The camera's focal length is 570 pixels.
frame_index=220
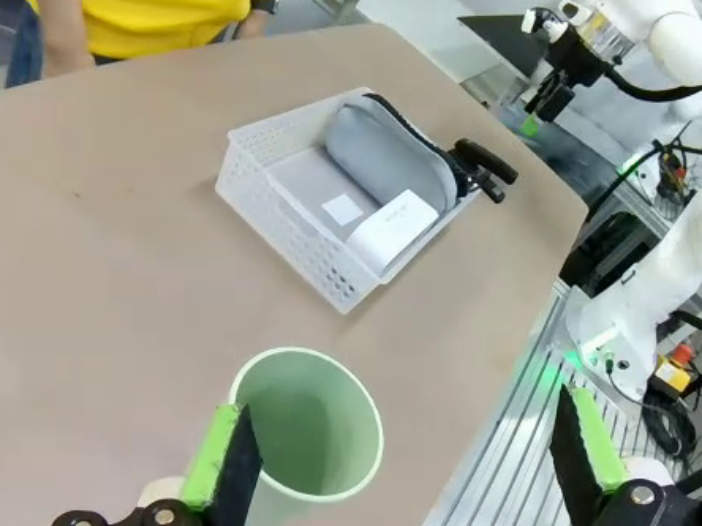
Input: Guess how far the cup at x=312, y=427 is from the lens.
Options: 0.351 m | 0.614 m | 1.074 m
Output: 0.351 m
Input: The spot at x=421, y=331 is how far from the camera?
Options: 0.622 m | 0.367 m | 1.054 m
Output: 0.622 m
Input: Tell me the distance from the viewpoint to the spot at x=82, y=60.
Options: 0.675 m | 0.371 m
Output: 0.675 m
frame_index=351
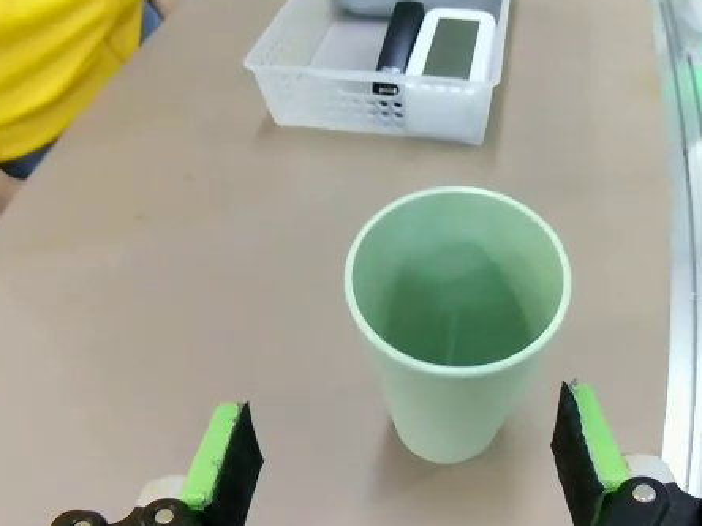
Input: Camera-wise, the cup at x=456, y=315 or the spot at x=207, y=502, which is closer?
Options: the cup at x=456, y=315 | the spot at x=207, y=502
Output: the spot at x=207, y=502
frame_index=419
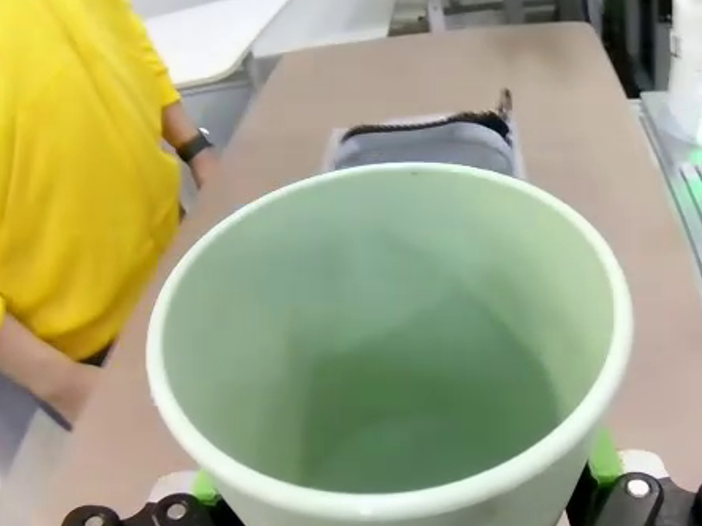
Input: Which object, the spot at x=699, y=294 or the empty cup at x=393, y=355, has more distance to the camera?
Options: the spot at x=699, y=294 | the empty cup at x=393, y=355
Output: the spot at x=699, y=294
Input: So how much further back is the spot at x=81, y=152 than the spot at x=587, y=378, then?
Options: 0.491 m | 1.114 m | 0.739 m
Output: 0.491 m
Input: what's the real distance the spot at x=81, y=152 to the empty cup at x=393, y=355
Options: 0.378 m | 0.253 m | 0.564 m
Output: 0.564 m
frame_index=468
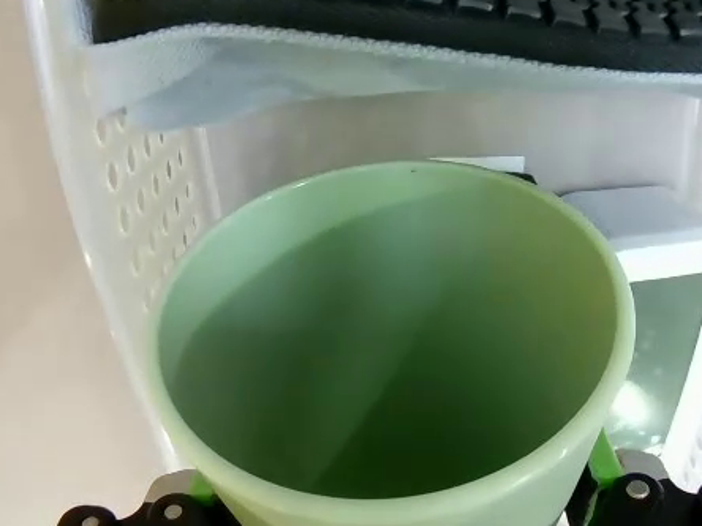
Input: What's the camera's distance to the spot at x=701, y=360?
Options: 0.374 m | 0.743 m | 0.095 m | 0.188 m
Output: 0.188 m
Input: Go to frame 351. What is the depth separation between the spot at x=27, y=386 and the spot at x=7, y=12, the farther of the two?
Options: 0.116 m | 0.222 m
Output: 0.116 m
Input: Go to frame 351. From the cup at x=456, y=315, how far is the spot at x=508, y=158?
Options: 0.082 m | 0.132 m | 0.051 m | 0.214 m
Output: 0.214 m
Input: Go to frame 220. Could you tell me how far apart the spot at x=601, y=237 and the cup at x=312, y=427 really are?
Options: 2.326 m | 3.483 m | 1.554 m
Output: 2.326 m
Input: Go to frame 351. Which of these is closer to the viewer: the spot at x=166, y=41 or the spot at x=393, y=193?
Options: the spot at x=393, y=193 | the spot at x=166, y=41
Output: the spot at x=393, y=193
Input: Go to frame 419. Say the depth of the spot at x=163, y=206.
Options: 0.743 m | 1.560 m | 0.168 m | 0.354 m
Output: 0.743 m
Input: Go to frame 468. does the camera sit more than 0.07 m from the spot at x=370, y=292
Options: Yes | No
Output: Yes
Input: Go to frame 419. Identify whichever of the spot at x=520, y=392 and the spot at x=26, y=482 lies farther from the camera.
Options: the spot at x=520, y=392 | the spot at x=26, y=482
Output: the spot at x=26, y=482
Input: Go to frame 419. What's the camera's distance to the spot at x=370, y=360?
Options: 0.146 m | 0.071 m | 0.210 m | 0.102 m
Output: 0.146 m
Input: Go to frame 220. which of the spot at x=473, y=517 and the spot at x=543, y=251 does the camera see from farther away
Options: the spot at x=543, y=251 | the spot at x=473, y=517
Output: the spot at x=543, y=251
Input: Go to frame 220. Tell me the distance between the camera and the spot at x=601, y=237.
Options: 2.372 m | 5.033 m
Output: 2.372 m
